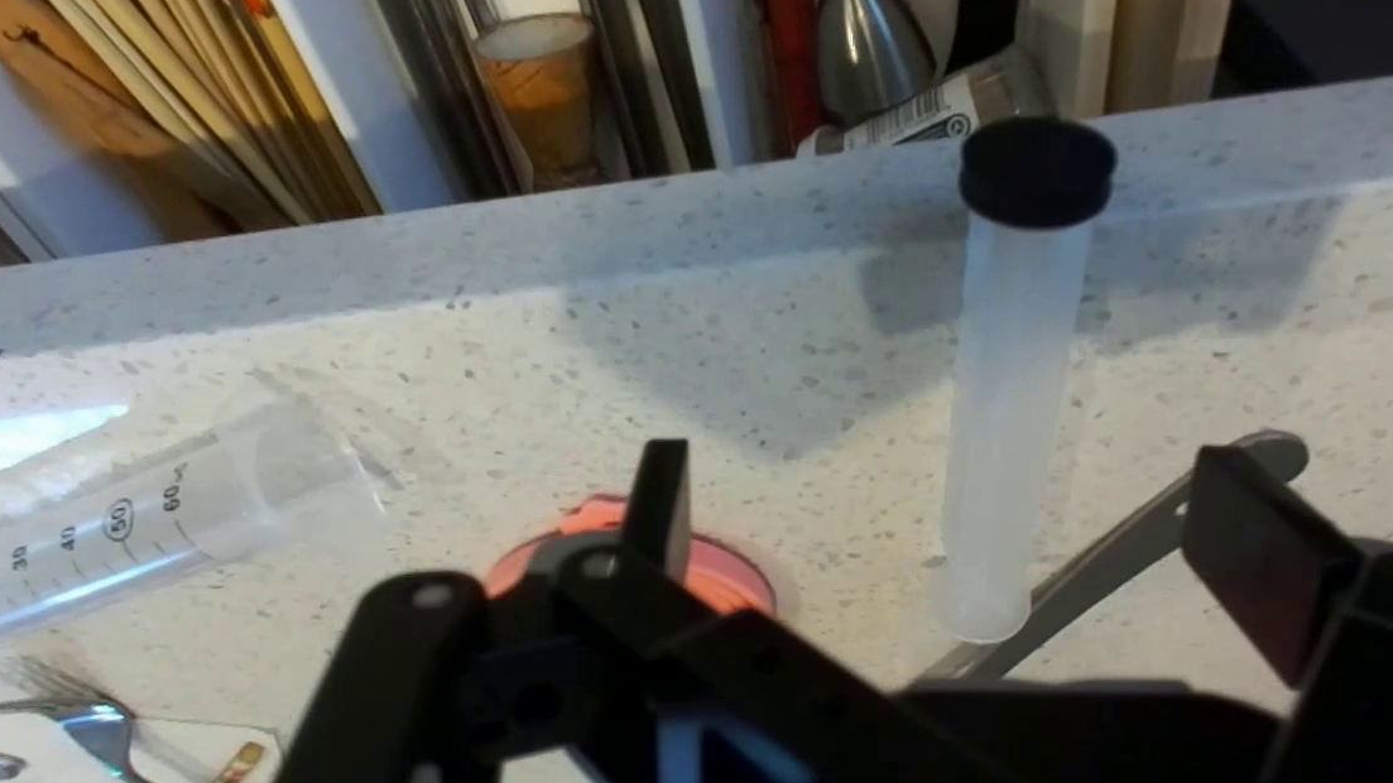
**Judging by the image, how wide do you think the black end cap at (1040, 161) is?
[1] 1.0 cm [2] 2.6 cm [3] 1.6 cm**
2

